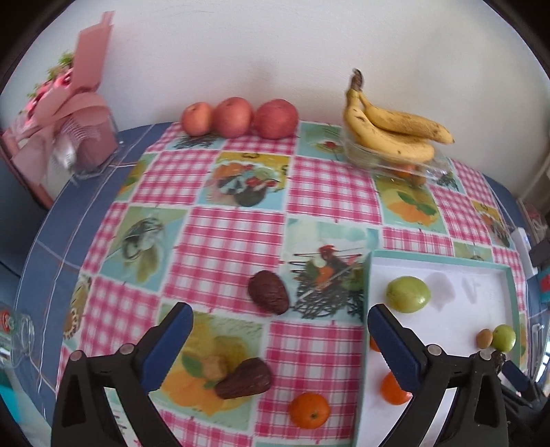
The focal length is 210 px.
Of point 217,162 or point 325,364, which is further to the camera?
point 217,162

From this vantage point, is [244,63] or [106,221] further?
[244,63]

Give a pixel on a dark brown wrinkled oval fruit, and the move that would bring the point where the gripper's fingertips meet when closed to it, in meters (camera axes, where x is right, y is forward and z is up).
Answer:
[269, 291], offset (-0.008, 0.050, -0.008)

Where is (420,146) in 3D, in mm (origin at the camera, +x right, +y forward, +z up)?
(214, 242, 144)

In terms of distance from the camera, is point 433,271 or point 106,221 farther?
point 106,221

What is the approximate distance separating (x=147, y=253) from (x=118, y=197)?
0.145 meters

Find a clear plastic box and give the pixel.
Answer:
(395, 165)

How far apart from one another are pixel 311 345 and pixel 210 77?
0.477 metres

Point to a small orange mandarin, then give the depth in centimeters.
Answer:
(309, 410), 12.8 centimeters

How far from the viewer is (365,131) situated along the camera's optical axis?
0.775 feet

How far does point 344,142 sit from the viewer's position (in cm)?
27.4

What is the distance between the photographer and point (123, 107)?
350 millimetres

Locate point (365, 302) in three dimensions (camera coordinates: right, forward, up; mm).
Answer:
(82, 182, -57)

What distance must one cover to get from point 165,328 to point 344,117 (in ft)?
1.011

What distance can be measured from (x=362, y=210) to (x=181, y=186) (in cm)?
25.0

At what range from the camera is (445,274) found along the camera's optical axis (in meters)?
0.208

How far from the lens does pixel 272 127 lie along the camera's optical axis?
0.306 meters

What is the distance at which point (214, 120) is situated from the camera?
31.5 cm

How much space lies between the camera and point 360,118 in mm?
234

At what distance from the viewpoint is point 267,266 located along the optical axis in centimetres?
22.2
